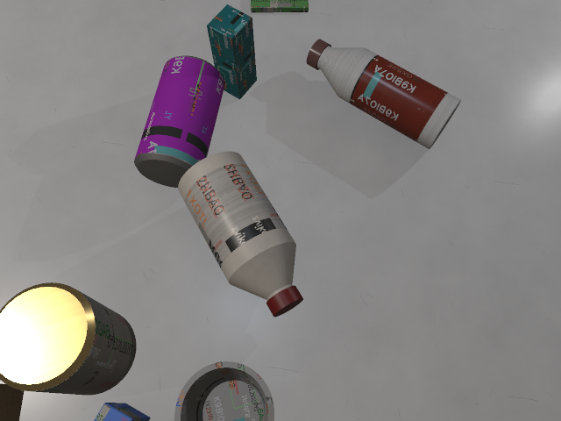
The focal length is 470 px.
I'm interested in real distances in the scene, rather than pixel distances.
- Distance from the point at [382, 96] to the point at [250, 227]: 19.9 cm
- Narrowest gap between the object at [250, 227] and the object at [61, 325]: 9.5 cm
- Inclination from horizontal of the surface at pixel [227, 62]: 90 degrees
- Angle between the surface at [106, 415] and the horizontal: 0 degrees
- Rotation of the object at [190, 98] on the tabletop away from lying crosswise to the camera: 81 degrees
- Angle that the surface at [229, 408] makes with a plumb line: 90 degrees
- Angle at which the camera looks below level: 67 degrees
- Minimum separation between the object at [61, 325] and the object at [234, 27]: 26.3 cm
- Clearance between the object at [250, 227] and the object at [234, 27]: 9.6 cm
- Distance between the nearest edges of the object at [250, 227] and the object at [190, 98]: 0.5 cm
